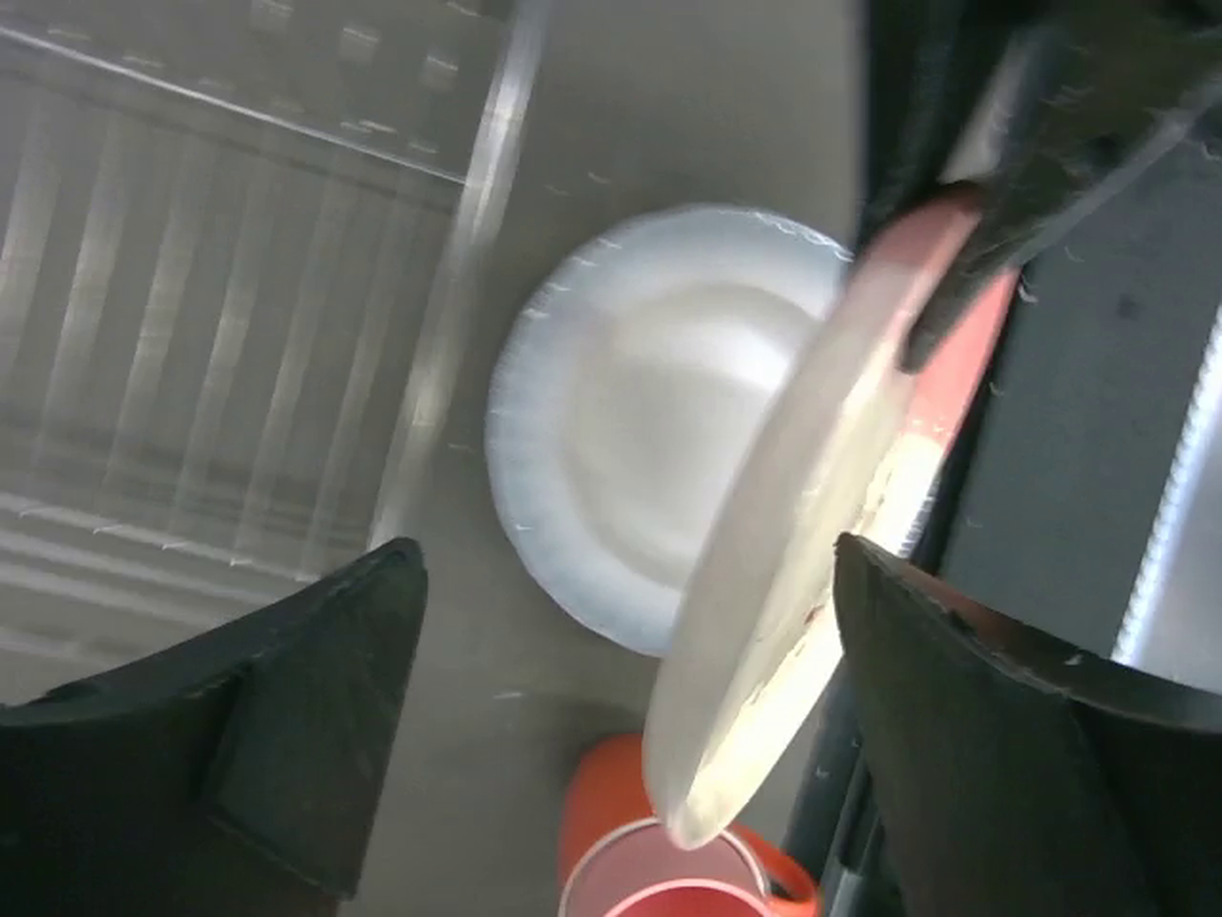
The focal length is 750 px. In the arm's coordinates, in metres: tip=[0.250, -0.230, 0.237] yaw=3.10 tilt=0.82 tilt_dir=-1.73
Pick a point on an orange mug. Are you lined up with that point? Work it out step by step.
Orange mug: at (621, 868)
Going straight down, the gripper lands at: (579, 477)
Error right in the picture ≈ 0.010 m
Error up in the picture ≈ -0.134 m
Picture right, in the arm's axes = (cos(yaw), sin(yaw)) = (cos(3.10), sin(3.10)) = (-0.999, 0.042)
Picture up, in the arm's axes = (-sin(yaw), cos(yaw)) = (-0.042, -0.999)
Move = error right * picture right + error up * picture up = 0.010 * (-0.999, 0.042) + (-0.134) * (-0.042, -0.999) = (-0.004, 0.134) m
Goal = tip + move = (0.250, -0.230) + (-0.004, 0.134) = (0.246, -0.096) m
Length of the move = sqrt((-0.004)^2 + 0.134^2) = 0.134 m
Lined up (within 0.02 m)? 0.134 >= 0.02, so no
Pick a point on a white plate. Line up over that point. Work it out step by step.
White plate: at (642, 367)
Going straight down, the gripper lands at: (579, 477)
Error right in the picture ≈ 0.032 m
Error up in the picture ≈ 0.052 m
Picture right, in the arm's axes = (cos(yaw), sin(yaw)) = (cos(3.10), sin(3.10)) = (-0.999, 0.042)
Picture up, in the arm's axes = (-sin(yaw), cos(yaw)) = (-0.042, -0.999)
Move = error right * picture right + error up * picture up = 0.032 * (-0.999, 0.042) + 0.052 * (-0.042, -0.999) = (-0.034, -0.051) m
Goal = tip + move = (0.250, -0.230) + (-0.034, -0.051) = (0.216, -0.281) m
Length of the move = sqrt((-0.034)^2 + (-0.051)^2) = 0.061 m
Lined up before the move (within 0.02 m)? 0.061 >= 0.02, so no
